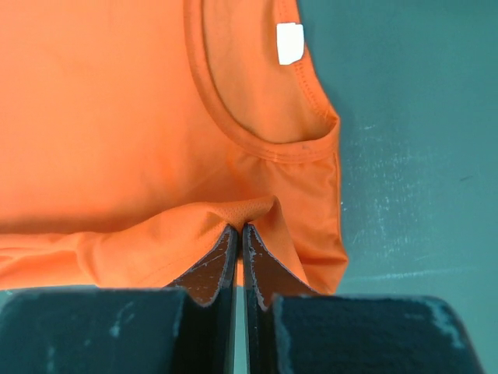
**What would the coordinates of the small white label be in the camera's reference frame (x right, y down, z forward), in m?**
0.028, -0.106, 0.206

